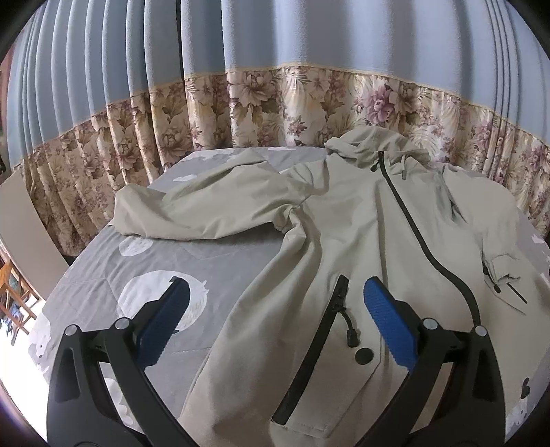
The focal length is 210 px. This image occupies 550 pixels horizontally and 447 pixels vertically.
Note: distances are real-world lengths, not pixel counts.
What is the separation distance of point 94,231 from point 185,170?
1081 mm

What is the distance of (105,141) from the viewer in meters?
0.65

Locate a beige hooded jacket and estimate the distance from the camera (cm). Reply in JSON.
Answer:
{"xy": [361, 248], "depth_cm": 22.7}

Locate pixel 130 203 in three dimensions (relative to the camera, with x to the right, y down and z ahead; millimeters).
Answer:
(-244, -29, 297)

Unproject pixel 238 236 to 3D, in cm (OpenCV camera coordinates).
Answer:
(-4.8, 2.1, 28.1)

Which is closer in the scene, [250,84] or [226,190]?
[226,190]

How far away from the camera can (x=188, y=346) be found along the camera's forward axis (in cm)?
15.8

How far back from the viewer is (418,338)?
0.183 feet

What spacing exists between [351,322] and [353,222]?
14.0cm

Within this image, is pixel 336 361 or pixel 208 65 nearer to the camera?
pixel 336 361

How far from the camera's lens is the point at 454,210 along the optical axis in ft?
0.89

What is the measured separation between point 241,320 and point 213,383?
0.05 metres

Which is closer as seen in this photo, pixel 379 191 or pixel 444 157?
pixel 379 191

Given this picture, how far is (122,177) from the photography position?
765 millimetres

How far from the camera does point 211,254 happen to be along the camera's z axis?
0.25m

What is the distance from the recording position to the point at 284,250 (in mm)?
213

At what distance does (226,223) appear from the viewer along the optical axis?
260mm

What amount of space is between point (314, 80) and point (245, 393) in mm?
642
